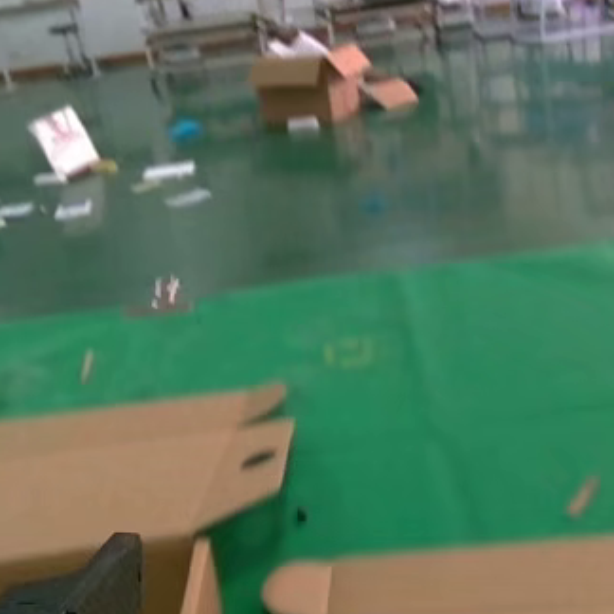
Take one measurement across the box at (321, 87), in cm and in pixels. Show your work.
Physical size ≈ 60.3 cm
Edges: (258, 96), (358, 82)
Size in the image = √((358 − 258)² + (96 − 82)²) = 101 px
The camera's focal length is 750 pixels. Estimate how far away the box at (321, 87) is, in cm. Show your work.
Distance from the camera = focal length × physical size / size in the image = 750 × 60.3 / 101 = 447.8 cm
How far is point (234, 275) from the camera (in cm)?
277.2
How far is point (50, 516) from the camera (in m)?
0.440
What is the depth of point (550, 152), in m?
3.764
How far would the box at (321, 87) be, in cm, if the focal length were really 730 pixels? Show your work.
Distance from the camera = focal length × physical size / size in the image = 730 × 60.3 / 101 = 435.8 cm
